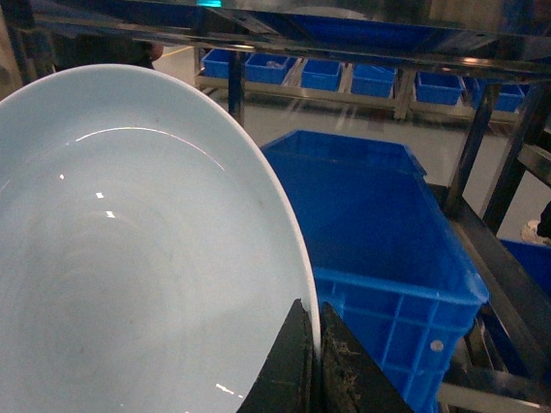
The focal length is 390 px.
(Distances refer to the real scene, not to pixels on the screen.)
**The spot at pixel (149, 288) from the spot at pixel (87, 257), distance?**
1 inch.

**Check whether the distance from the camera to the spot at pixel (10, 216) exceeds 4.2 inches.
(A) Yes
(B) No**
A

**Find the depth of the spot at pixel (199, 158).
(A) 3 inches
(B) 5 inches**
B

